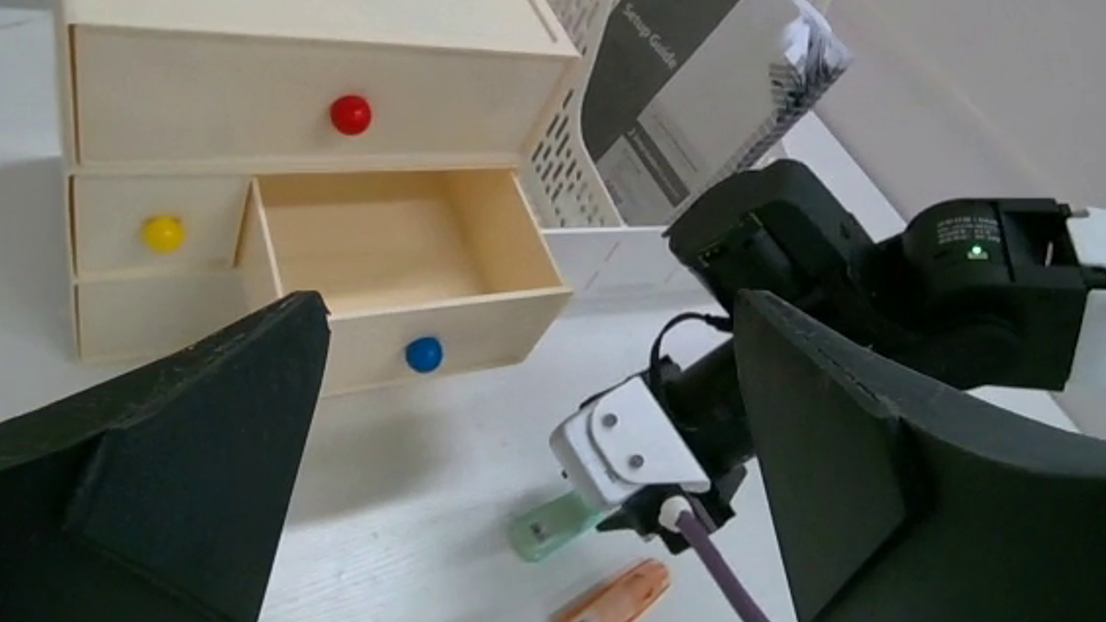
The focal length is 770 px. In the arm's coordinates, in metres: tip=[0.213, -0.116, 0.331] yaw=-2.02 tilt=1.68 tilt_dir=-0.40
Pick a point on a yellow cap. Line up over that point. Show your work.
Yellow cap: at (163, 232)
Where the gripper would land: below the picture
Error right in the picture ~ -0.113 m
Error up in the picture ~ 0.166 m
Picture right, in the arm's axes = (cos(yaw), sin(yaw)) = (cos(-2.02), sin(-2.02)) = (-0.434, -0.901)
Picture up, in the arm's axes = (-sin(yaw), cos(yaw)) = (0.901, -0.434)
Move = error right * picture right + error up * picture up = -0.113 * (-0.434, -0.901) + 0.166 * (0.901, -0.434) = (0.199, 0.030) m
New position = tip + move = (0.213, -0.116) + (0.199, 0.030) = (0.412, -0.086) m
Length of the move = sqrt(0.199**2 + 0.030**2) = 0.201 m
Lined up before the move (within 0.02 m)? 0.201 >= 0.02, so no
